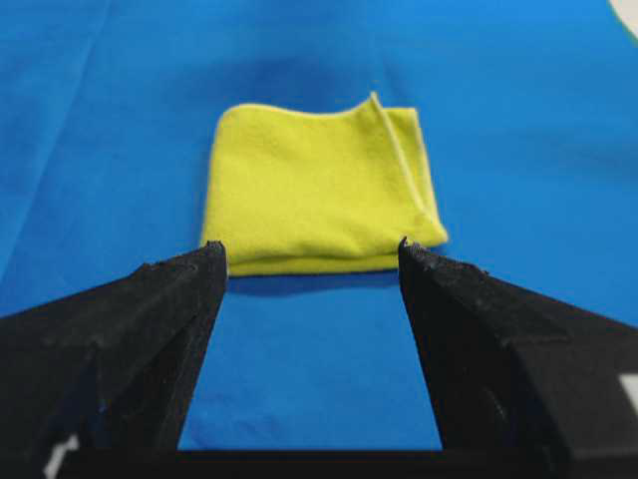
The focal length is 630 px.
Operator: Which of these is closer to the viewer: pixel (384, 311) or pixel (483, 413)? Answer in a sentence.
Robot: Looking at pixel (384, 311) and pixel (483, 413), what sits nearer the lens is pixel (483, 413).
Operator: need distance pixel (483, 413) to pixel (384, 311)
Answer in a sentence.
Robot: The real-world distance between pixel (483, 413) and pixel (384, 311) is approximately 272 mm.
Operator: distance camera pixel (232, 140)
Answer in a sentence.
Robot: In camera coordinates, pixel (232, 140) has a depth of 480 mm.
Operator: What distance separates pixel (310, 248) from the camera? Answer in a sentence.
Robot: In this image, the depth of pixel (310, 248) is roughly 408 mm.
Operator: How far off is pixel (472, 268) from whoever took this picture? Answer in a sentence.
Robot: Relative to the camera, pixel (472, 268) sits at a depth of 135 mm.
